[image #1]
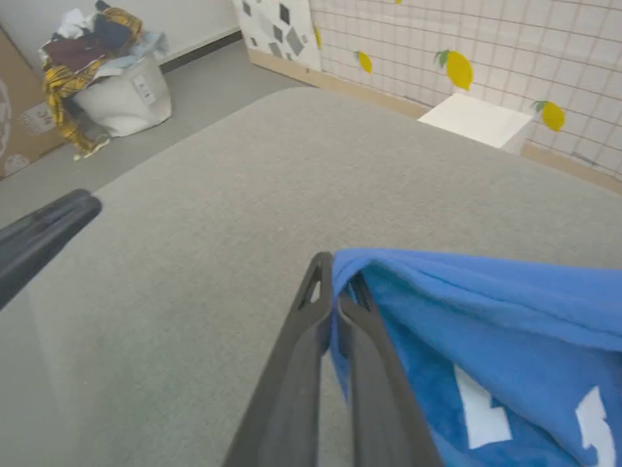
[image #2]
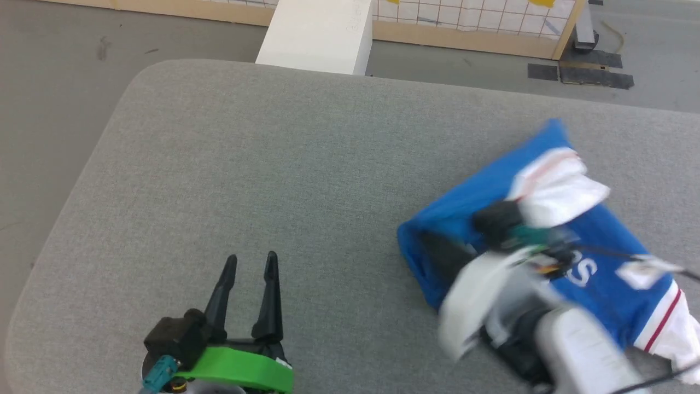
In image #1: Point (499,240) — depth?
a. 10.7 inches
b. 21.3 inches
a
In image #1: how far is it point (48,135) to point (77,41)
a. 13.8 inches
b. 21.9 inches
b
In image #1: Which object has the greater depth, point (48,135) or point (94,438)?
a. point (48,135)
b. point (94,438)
a
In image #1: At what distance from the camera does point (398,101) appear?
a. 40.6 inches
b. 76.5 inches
a
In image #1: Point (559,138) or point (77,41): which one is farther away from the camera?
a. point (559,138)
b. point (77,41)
b
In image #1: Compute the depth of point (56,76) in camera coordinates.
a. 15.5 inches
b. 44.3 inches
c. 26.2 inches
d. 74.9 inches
b
